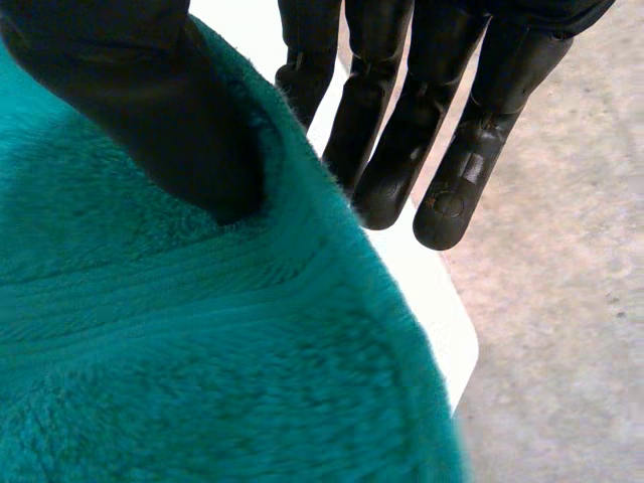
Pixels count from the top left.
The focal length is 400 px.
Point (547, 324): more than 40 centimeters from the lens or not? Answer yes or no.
yes
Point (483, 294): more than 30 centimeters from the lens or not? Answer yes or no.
yes
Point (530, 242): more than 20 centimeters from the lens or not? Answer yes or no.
yes
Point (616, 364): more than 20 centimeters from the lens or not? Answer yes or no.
yes
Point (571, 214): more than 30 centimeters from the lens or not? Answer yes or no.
yes
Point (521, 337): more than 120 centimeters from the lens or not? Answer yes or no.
no
